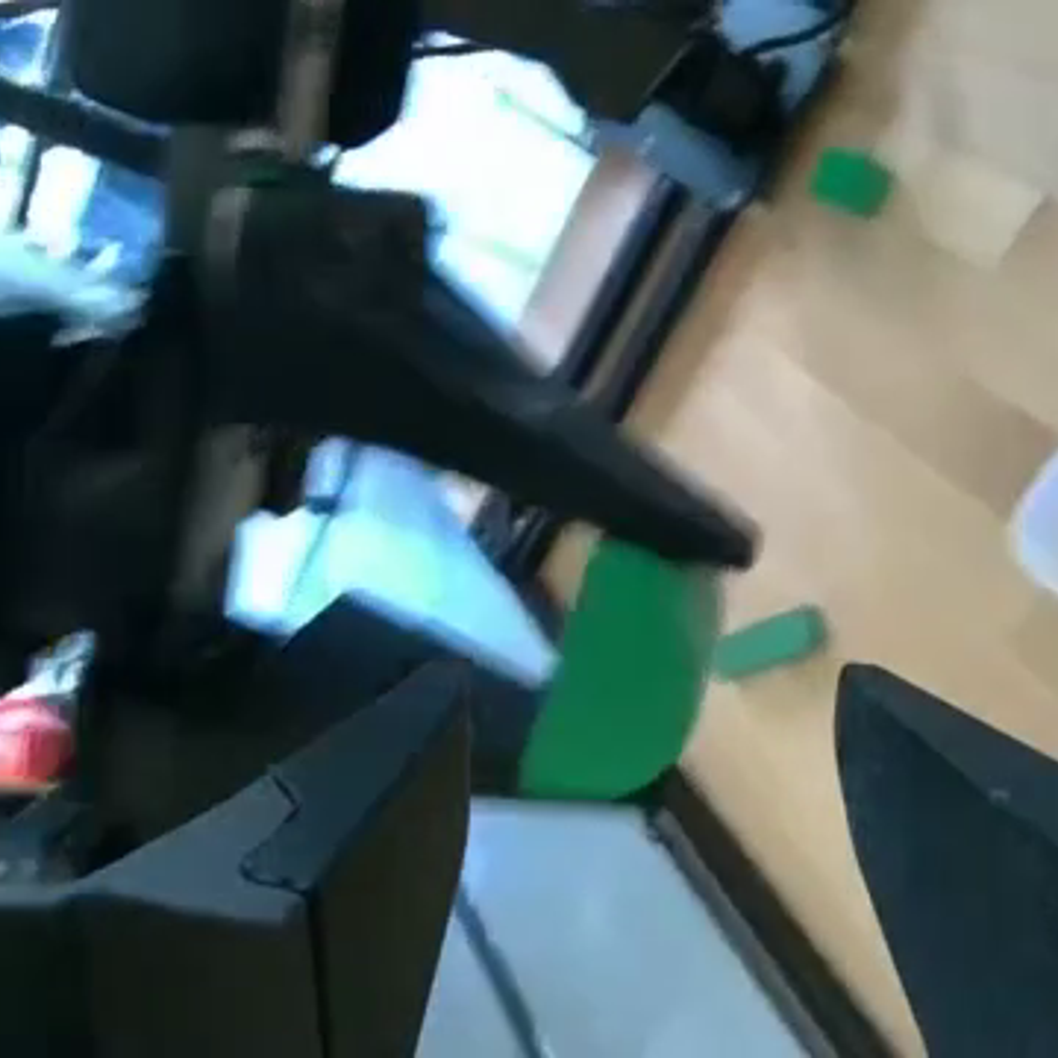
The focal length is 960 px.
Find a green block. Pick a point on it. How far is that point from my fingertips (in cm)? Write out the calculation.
Where the fingertips would meet: pixel (660, 706), depth ≈ 11.0 cm
Green block: pixel (624, 677), depth ≈ 13.8 cm
Forward = object depth − fingertip depth = 13.8 − 11.0 = 2.8 cm
Right of the fingertips ≈ -0.3 cm
Down from the fingertips ≈ 0.1 cm
Total distance = √(forward² + right² + down²) = √(2.8² + (-0.3)² + 0.1²) = 2.8 cm
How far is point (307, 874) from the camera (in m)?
0.060
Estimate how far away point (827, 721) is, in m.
0.534
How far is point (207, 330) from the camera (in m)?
0.131
